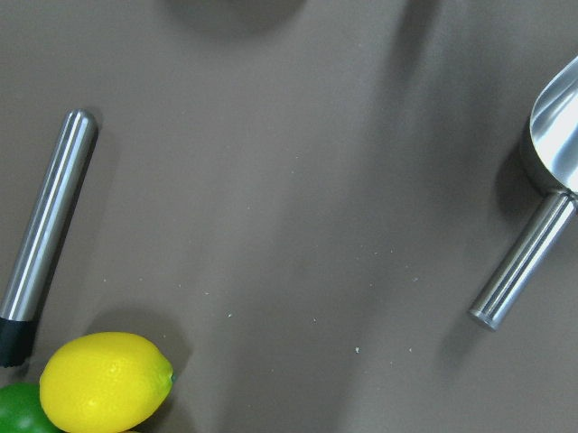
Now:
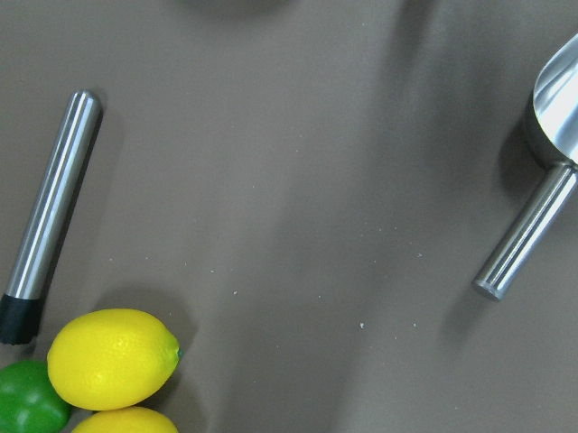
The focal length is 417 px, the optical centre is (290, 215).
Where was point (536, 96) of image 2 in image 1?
[533, 121]
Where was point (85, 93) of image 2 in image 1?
[80, 113]
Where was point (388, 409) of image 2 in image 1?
out of view
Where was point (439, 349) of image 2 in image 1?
[435, 375]
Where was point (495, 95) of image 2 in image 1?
[492, 117]
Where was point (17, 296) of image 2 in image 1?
[10, 318]
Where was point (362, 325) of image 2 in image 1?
[357, 349]
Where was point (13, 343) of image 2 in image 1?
[5, 365]
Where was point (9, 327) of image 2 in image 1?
[2, 350]
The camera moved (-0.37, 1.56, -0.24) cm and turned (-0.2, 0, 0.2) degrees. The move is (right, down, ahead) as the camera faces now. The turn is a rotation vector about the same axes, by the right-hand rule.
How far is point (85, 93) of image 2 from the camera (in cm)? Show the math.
Match in image 1: (80, 113)
Lens distortion: small
Corrected for the turn = (80, 113) rotated by (0.2, 0, -0.2) degrees = (79, 112)
Parallax in y = 112 - 93 = 19 px
Pixels from centre = 112 - 215 = -103 px
Depth = (focal length · move down - pixels from centre · move ahead) / parallax = (417 · 1.56 - (-103) · (-0.24)) / 19 = (650.52 - 24.72) / 19 = 625.8 / 19 = 32.9 cm
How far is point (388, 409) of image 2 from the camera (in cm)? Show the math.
Match in image 1: out of view, so can't triangulate
Estimated depth ≈ 29.4 cm
